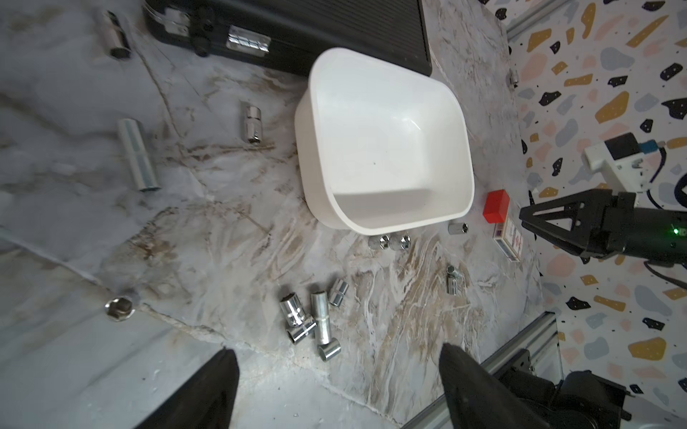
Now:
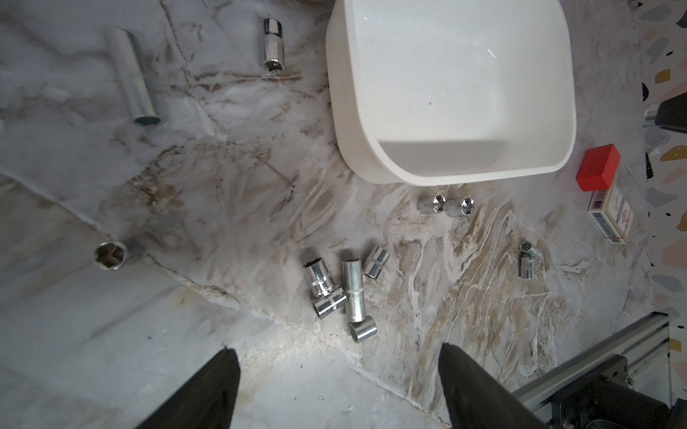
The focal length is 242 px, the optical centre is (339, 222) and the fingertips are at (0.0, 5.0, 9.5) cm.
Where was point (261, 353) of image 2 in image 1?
[244, 380]
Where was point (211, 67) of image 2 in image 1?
[201, 141]
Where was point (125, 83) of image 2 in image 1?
[132, 160]
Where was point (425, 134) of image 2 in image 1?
[371, 187]
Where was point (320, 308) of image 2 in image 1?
[295, 335]
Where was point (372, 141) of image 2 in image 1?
[331, 199]
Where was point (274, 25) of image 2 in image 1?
[255, 112]
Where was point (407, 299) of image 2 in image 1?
[364, 320]
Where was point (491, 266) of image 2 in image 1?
[426, 287]
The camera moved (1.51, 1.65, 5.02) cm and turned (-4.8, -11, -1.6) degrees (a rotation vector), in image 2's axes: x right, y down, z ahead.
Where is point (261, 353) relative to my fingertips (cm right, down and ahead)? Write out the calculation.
In image 1: (244, 380)
Lens distortion: small
Without the rotation = (244, 380) rotated by (4.8, 11, 1.6) degrees = (294, 343)
Shift in x = 294 - 261 = 33 px
Pixels from centre = 294 - 339 = -45 px
Depth = (focal length × move right - pixels from centre × move ahead) / shift = (242 × 1.51 - (-45) × 5.02) / 33 = (365.42 - (-225.9)) / 33 = 591.32 / 33 = 17.9 cm
Right of the camera ≈ -5.8 cm
Down from the camera ≈ 9.0 cm
Offset = (right, down, depth) - fingertips = (-5.8, 9.0, 17.9) - (0.0, 5.0, 9.5) = (-5.8, 4.0, 8.4) cm
Is that point where the fingertips would close? no
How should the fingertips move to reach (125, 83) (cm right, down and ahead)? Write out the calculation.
In image 1: (132, 160)
Lens distortion: small
Without the rotation = (132, 160) rotated by (4.8, 11, 1.6) degrees = (200, 143)
Shift in x = 200 - 125 = 75 px
Pixels from centre = 200 - 339 = -139 px
Depth = (focal length × move right - pixels from centre × move ahead) / shift = (242 × 1.51 - (-139) × 5.02) / 75 = (365.42 - (-697.78)) / 75 = 1063.2 / 75 = 14.2 cm
Right of the camera ≈ -12.6 cm
Down from the camera ≈ -7.8 cm
Offset = (right, down, depth) - fingertips = (-12.6, -7.8, 14.2) - (0.0, 5.0, 9.5) = (-12.6, -12.8, 4.7) cm
Is that point where the fingertips would close? no
